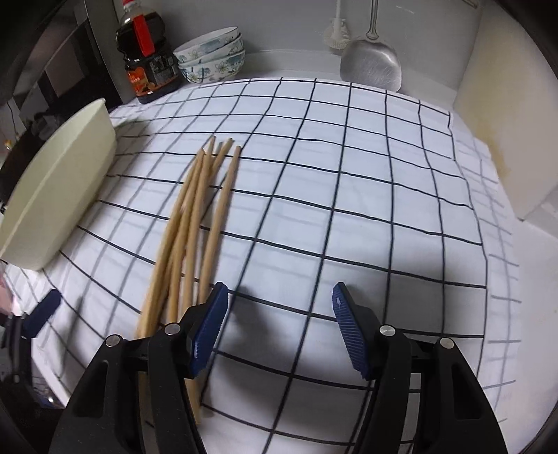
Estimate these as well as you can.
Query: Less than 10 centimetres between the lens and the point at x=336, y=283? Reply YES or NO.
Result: NO
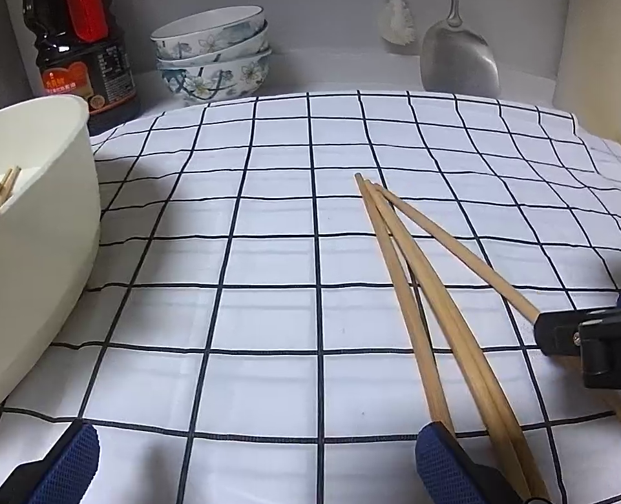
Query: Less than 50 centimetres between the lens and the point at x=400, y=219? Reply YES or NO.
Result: YES
